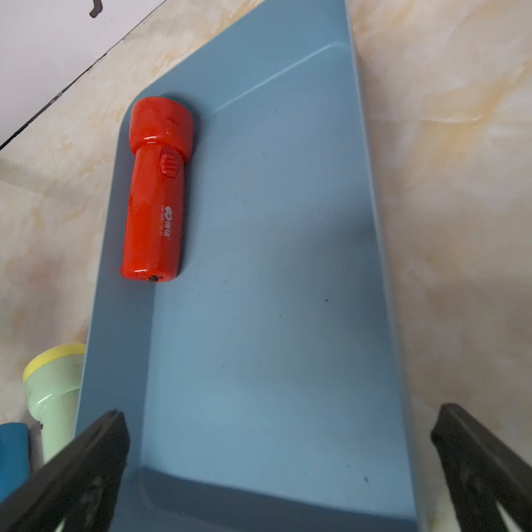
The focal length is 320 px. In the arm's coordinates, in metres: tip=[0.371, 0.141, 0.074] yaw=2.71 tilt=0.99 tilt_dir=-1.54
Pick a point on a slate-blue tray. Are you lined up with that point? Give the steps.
Slate-blue tray: at (244, 359)
Where the gripper would land, going straight down: (361, 416)
Offset right in the picture ≈ -0.066 m
Offset up in the picture ≈ 0.024 m
Picture right, in the arm's axes = (cos(yaw), sin(yaw)) = (cos(2.71), sin(2.71)) = (-0.908, 0.418)
Picture up, in the arm's axes = (-sin(yaw), cos(yaw)) = (-0.418, -0.908)
Move = offset right × picture right + offset up × picture up = -0.066 × (-0.908, 0.418) + 0.024 × (-0.418, -0.908) = (0.050, -0.049) m
Target = tip + move = (0.371, 0.141) + (0.050, -0.049) = (0.421, 0.092) m
Distance to move = √(0.050² + (-0.049)²) = 0.070 m
Lined up (within 0.02 m)? 0.070 ≥ 0.02, so no
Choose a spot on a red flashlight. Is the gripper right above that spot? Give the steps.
Red flashlight: at (161, 128)
Where the gripper would land, going straight down: (361, 416)
Offset right in the picture ≈ -0.110 m
Offset up in the picture ≈ 0.163 m
Picture right, in the arm's axes = (cos(yaw), sin(yaw)) = (cos(2.71), sin(2.71)) = (-0.908, 0.418)
Picture up, in the arm's axes = (-sin(yaw), cos(yaw)) = (-0.418, -0.908)
Move = offset right × picture right + offset up × picture up = -0.110 × (-0.908, 0.418) + 0.163 × (-0.418, -0.908) = (0.032, -0.194) m
Target = tip + move = (0.371, 0.141) + (0.032, -0.194) = (0.403, -0.053) m
Distance to move = √(0.032² + (-0.194)²) = 0.197 m
Lined up (within 0.02 m)? 0.197 ≥ 0.02, so no
